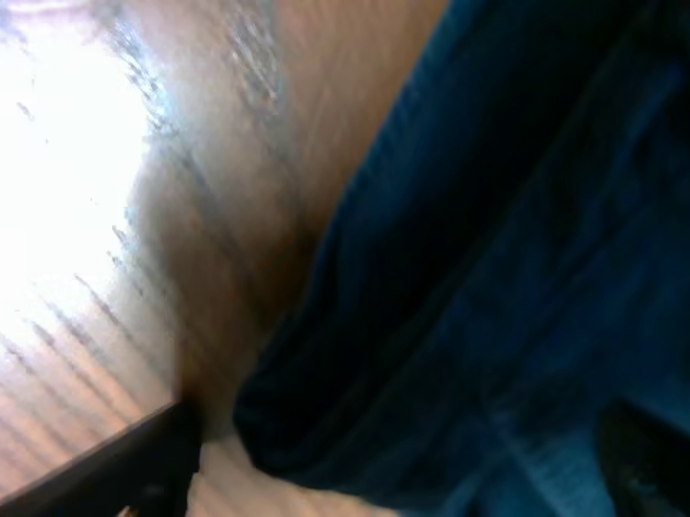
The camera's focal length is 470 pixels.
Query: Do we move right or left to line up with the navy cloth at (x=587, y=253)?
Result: right
